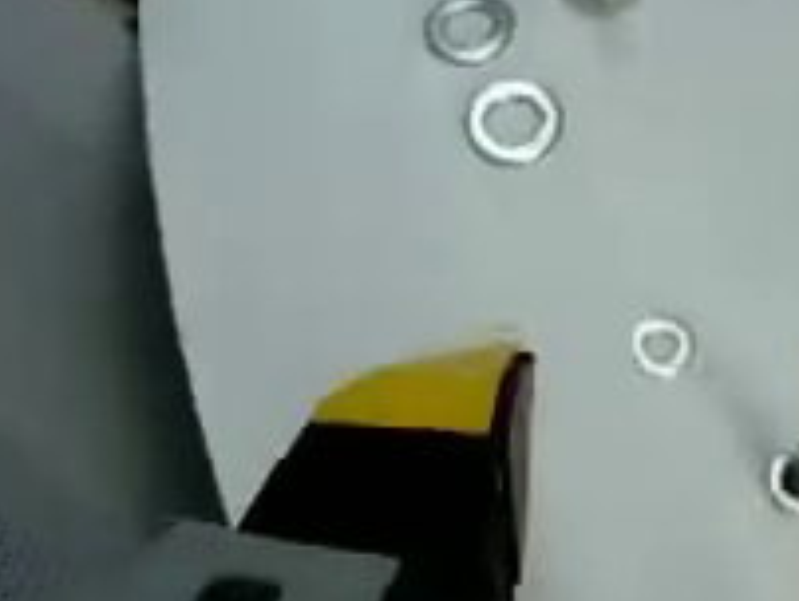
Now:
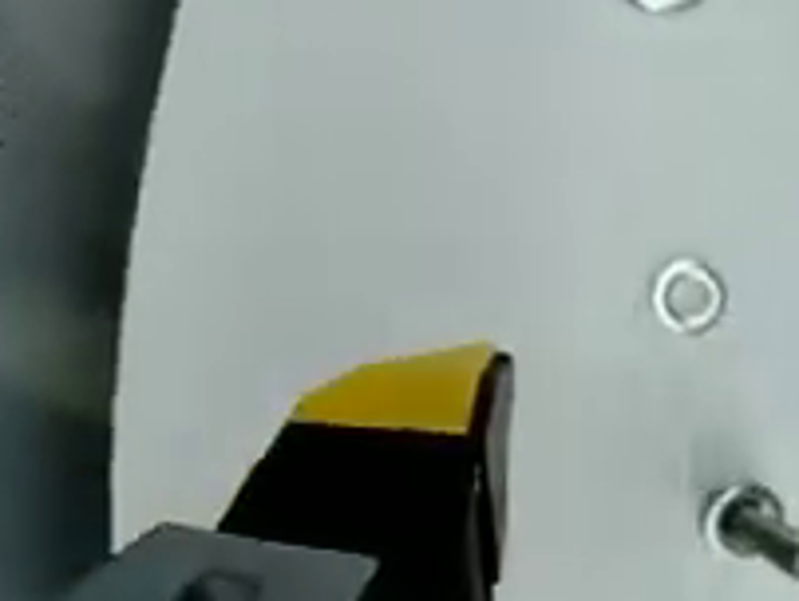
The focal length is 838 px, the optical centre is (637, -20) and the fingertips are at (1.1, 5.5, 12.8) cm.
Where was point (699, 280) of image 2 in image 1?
[666, 331]
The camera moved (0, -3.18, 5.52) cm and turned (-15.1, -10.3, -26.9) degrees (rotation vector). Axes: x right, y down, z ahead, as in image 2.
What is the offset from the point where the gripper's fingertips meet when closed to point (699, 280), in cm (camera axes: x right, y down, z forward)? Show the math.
Match in image 1: (666, 331)
Lens distortion: large, but it mostly cancels out here
Corrected for the turn = (666, 331) rotated by (15.1, 10.3, 26.9) degrees = (703, 111)
Shift in y = 111 − 280 = -169 px
Pixels from centre = 111 − (-20) = 131 px
Depth = (focal length × move down − pixels from centre × move ahead) ÷ shift = (838 × (-3.18) − 131 × 5.52) ÷ (-169) = (-2664.84 − 723.12) ÷ (-169) = -3387.96 ÷ (-169) = 20.0 cm
Right of the camera ≈ 1.5 cm
Down from the camera ≈ 7.5 cm
From the fingertips = (right, down, depth) − fingertips = (1.5, 7.5, 20.0) − (1.1, 5.5, 12.8) = (0.4, 2.0, 7.2) cm
Would the fingertips close on that exact spot? no
